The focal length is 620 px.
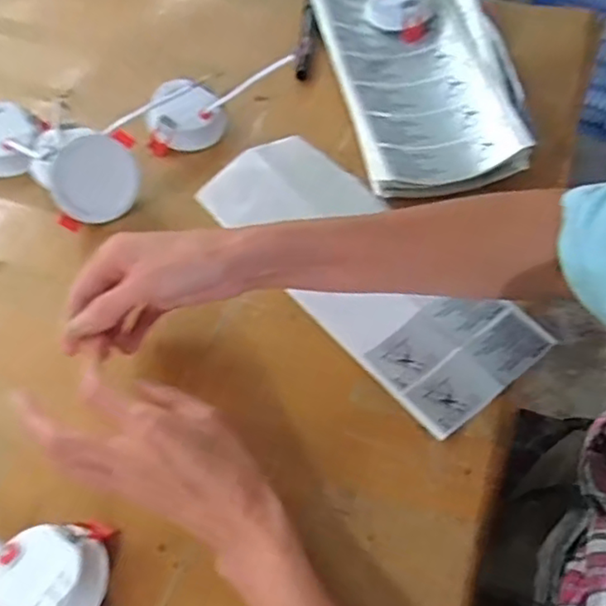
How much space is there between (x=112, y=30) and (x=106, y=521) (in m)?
0.550

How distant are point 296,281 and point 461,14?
1.296 ft

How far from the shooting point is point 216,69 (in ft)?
2.239

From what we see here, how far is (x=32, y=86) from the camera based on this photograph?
65.0cm

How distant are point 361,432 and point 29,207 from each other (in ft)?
1.137

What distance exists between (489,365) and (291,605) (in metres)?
0.225

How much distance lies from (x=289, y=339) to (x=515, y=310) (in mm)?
176

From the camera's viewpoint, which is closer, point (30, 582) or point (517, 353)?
point (30, 582)

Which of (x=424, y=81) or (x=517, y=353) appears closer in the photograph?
(x=517, y=353)

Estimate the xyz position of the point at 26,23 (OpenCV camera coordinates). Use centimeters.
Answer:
(-31.4, -31.7, 71.0)

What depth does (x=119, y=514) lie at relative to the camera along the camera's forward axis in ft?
1.313

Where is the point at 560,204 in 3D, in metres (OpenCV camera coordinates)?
(0.164, -0.062, 0.409)

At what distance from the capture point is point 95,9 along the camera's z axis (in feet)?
2.393

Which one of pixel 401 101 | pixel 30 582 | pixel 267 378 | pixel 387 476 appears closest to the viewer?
pixel 30 582

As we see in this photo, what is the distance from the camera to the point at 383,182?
1.755 feet

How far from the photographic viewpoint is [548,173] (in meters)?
0.598

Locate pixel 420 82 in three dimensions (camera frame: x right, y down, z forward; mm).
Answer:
(112, -210, 612)

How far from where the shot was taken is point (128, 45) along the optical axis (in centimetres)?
69.6

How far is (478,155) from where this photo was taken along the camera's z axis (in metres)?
0.551

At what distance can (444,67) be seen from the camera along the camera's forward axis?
2.011ft

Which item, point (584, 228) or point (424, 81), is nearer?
point (584, 228)

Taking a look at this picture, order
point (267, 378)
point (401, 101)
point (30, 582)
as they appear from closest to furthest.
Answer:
1. point (30, 582)
2. point (267, 378)
3. point (401, 101)

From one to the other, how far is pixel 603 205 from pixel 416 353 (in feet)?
0.535
